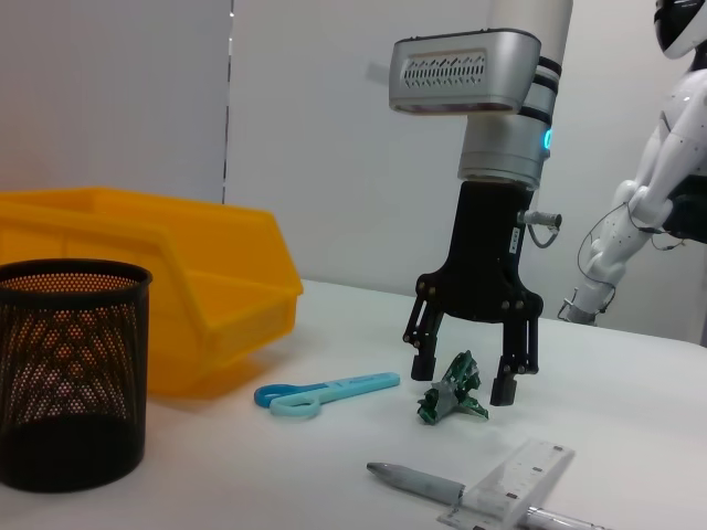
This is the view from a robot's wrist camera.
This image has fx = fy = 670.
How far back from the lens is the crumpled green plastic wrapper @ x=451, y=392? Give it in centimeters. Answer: around 47 cm
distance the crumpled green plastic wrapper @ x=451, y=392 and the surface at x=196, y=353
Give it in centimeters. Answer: around 18 cm
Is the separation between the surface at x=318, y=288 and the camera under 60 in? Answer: yes
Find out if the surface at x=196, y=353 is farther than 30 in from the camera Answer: no
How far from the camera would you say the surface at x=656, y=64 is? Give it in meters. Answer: around 2.16 m
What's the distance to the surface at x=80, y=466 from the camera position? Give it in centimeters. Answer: around 34 cm
